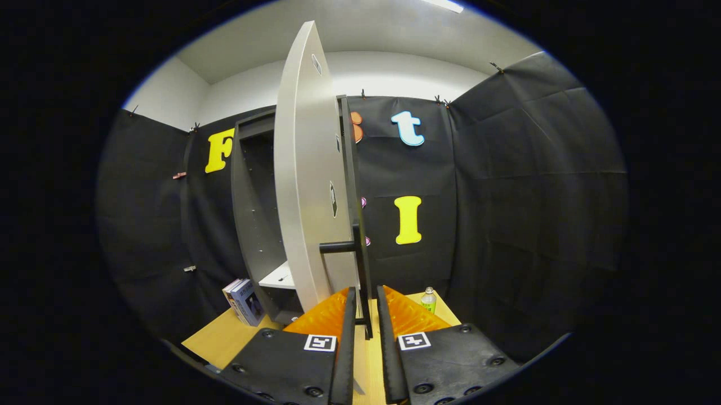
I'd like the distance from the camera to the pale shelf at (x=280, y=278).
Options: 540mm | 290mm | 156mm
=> 540mm
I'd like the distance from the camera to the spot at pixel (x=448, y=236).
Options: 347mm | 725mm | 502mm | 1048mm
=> 1048mm
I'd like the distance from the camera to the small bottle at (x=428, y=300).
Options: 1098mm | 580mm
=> 580mm
